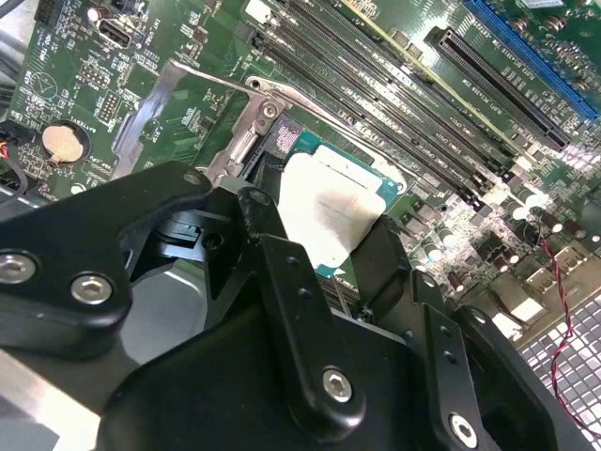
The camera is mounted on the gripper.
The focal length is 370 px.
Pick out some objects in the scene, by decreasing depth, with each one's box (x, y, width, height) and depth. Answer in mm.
1. perforated metal grille: [522, 297, 79, 154], 279 mm
2. green motherboard: [8, 0, 593, 299], 192 mm
3. black RAM slot: [288, 2, 227, 168], 174 mm
4. black RAM slot: [290, 4, 203, 170], 173 mm
5. black PCI slot: [430, 29, 141, 122], 168 mm
6. blue expansion slot: [464, 0, 135, 120], 161 mm

